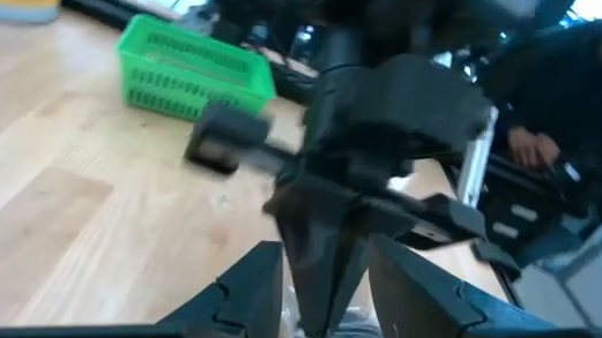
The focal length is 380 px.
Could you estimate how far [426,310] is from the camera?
6.9cm

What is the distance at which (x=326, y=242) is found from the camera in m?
0.19

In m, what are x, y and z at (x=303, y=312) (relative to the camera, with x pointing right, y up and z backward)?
(0.001, -0.072, -0.186)

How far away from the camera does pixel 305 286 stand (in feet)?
0.61

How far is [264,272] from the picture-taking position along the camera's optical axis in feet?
0.26

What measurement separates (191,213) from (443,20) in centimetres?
21.2

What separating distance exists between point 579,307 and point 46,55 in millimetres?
2346

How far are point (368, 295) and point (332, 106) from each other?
0.551 ft

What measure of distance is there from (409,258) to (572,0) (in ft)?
1.71

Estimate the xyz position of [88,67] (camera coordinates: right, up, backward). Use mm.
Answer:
(-225, 108, -390)

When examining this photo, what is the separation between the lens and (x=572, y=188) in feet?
1.98

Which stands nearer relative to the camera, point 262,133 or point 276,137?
point 262,133

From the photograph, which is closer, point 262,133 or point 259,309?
point 259,309

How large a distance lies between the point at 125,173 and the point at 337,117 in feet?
0.63

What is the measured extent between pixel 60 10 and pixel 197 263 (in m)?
0.41

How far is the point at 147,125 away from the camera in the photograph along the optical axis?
0.35 m

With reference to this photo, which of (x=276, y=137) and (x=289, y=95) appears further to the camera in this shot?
(x=289, y=95)

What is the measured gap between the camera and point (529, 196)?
60.2 centimetres

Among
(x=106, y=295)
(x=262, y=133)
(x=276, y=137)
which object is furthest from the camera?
(x=276, y=137)

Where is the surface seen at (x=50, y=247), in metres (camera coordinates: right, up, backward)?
(-0.151, -0.047, -0.217)

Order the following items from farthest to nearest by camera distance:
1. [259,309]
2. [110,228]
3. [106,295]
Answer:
[110,228] > [106,295] > [259,309]

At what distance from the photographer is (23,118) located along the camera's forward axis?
11.52 inches

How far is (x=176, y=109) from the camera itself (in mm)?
375
